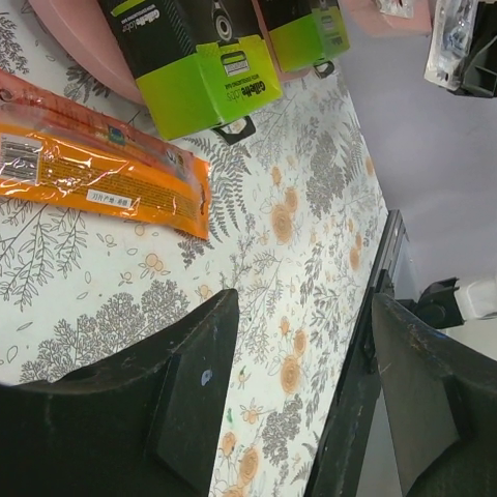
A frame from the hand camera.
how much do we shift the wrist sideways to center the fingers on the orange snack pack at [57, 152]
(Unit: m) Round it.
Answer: left: 0.14 meters
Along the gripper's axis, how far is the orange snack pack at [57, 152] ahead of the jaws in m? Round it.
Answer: 0.11 meters
